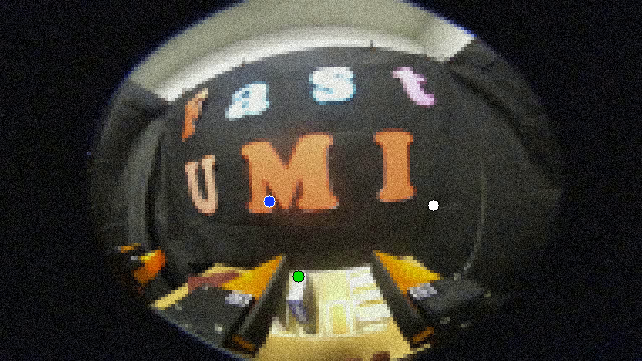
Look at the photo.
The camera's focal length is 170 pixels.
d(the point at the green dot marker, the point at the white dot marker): 65.1 cm
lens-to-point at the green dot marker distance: 37.4 cm
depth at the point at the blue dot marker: 61.2 cm
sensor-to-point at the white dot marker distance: 61.5 cm
